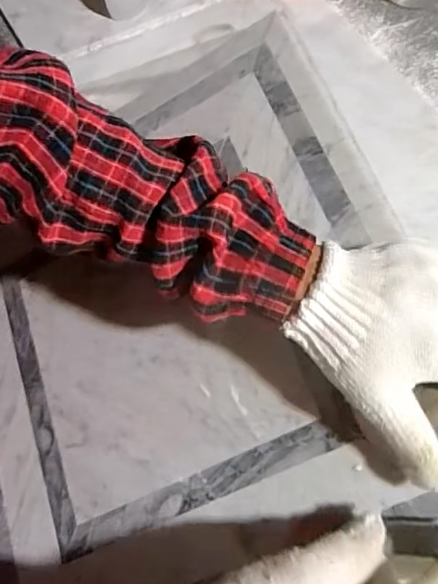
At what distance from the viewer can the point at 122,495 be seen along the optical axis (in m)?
0.40

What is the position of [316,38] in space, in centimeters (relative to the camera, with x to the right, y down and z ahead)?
(10.3, -26.6, 50.7)

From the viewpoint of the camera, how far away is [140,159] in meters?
0.28

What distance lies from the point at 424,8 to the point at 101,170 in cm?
46.8

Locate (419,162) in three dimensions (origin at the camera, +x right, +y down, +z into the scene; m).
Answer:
(0.182, -0.118, 0.447)

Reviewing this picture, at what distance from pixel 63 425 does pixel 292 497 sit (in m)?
0.18

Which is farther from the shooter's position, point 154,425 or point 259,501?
point 154,425

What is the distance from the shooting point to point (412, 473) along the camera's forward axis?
30.2 centimetres

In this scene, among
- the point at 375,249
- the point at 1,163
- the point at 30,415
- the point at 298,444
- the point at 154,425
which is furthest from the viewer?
the point at 30,415

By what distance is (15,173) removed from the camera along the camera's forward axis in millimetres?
279

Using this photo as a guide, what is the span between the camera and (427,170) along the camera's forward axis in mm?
445

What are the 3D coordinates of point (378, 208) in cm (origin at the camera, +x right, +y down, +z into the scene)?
(11.1, -5.8, 34.7)

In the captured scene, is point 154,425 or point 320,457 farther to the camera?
point 154,425

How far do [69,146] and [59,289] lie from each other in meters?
0.20

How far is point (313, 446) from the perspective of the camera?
0.35 metres

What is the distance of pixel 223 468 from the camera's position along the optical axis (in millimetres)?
371

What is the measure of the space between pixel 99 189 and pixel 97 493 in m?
0.24

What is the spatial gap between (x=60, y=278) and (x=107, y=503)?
0.582 feet

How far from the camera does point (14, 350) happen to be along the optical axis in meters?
0.46

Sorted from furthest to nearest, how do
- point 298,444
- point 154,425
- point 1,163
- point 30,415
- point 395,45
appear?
1. point 395,45
2. point 30,415
3. point 154,425
4. point 298,444
5. point 1,163

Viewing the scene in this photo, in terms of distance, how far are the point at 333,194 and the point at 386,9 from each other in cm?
32.6

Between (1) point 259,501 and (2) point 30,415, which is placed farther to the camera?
(2) point 30,415

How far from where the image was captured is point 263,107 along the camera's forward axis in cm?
38.9
